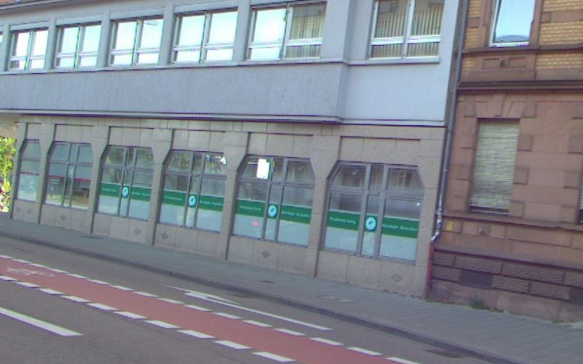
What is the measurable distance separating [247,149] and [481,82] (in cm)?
755

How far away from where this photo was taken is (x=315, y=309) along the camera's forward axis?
45.5 feet

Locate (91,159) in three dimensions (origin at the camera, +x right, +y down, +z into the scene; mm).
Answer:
(-6937, -719, 26360)

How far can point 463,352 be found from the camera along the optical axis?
1074 centimetres

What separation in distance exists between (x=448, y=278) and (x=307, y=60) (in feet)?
23.0

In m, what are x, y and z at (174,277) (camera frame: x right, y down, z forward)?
(-2.70, 2.18, 17.21)

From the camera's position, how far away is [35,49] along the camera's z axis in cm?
2960

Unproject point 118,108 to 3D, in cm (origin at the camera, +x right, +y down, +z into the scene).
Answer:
(-563, -229, 2471)

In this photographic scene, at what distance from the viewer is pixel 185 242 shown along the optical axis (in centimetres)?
2239

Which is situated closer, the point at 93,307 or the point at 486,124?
the point at 93,307

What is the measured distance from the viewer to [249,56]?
69.4 ft

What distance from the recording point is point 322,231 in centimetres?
1876

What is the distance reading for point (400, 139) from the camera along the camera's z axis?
57.0 ft

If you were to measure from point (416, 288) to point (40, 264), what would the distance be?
8.46 m

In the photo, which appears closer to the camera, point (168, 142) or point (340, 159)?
point (340, 159)

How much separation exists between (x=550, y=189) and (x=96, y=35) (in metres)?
18.0

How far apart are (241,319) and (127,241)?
43.9 feet

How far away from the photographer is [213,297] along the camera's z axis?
14.3 meters

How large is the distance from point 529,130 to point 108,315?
9580 mm

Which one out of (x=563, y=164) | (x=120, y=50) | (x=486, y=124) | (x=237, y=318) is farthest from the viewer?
(x=120, y=50)

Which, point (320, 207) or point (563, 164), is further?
point (320, 207)

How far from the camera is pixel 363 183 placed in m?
18.8

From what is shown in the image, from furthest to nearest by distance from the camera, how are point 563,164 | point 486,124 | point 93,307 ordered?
point 486,124 > point 563,164 > point 93,307
